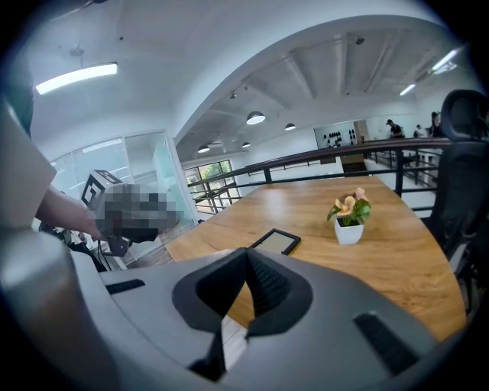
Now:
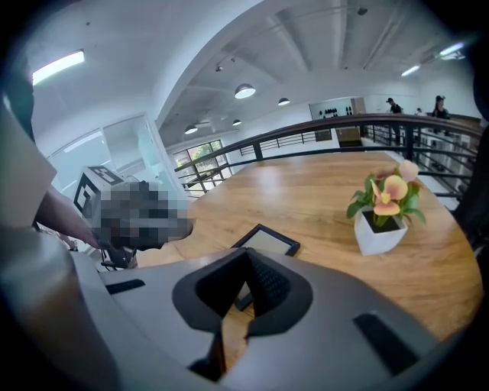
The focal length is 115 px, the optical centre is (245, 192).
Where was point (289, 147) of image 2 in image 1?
[294, 170]
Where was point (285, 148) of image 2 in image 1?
[290, 171]
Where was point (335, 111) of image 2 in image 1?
[339, 134]
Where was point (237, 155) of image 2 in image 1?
[245, 176]
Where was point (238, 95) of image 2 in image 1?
[249, 121]
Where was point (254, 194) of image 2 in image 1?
[267, 210]
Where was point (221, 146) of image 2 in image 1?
[230, 166]
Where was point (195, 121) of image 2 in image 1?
[208, 141]
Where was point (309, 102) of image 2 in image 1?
[313, 127]
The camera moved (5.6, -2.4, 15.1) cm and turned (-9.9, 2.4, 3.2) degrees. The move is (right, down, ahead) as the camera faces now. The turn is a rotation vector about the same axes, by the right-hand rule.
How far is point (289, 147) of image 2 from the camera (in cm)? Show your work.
Match in image 1: (294, 170)
Lens distortion: small
Without the rotation = (294, 170) rotated by (9.9, -2.4, -3.2) degrees = (289, 146)
Parallax in y = 146 - 147 = -1 px, too small to triangulate
Estimated depth ~ 549.4 cm
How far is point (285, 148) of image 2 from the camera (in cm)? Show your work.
Match in image 1: (290, 171)
Lens distortion: small
Without the rotation = (290, 171) rotated by (9.9, -2.4, -3.2) degrees = (285, 148)
Parallax in x = 285 - 285 = 0 px, too small to triangulate
Estimated depth ~ 560.8 cm
